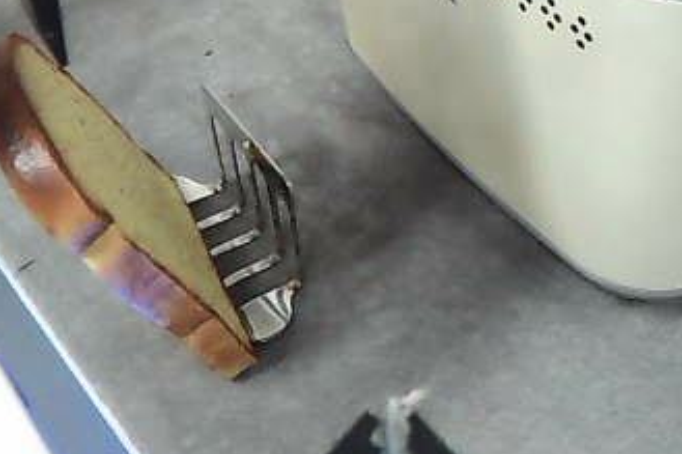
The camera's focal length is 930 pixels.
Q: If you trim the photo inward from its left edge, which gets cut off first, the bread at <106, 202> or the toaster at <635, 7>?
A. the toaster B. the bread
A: B.
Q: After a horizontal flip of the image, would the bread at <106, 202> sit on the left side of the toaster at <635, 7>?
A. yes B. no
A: B.
